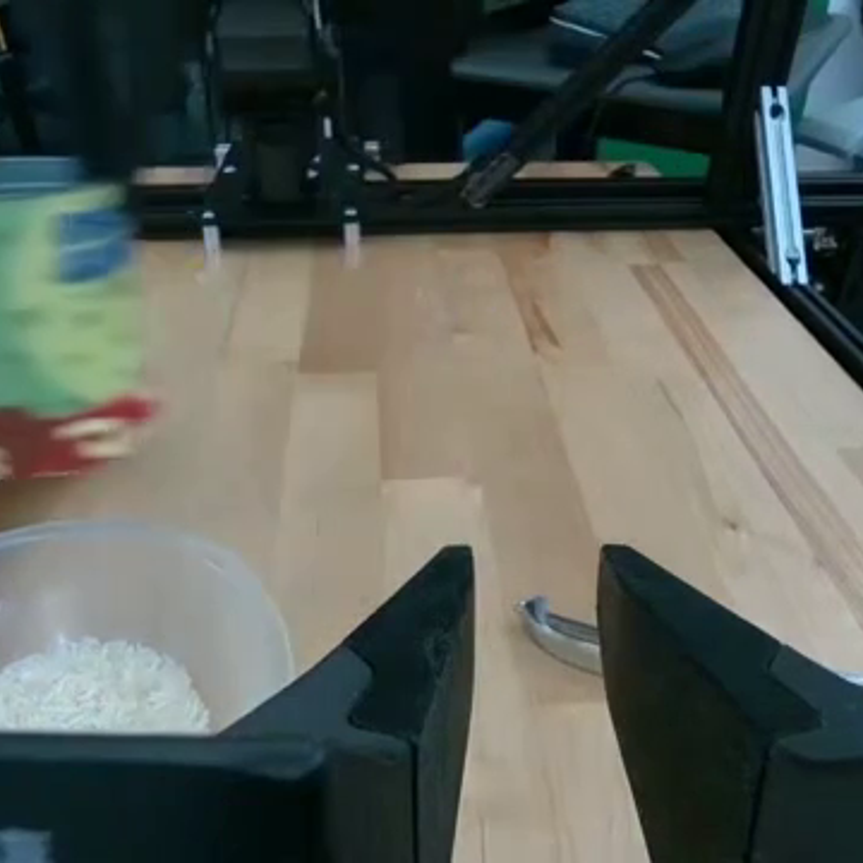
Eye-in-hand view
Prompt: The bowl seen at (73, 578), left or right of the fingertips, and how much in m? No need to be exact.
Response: Left by 0.15 m

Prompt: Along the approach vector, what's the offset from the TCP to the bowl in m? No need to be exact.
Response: 0.14 m

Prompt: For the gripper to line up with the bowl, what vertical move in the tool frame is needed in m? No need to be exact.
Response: Down by 0.08 m

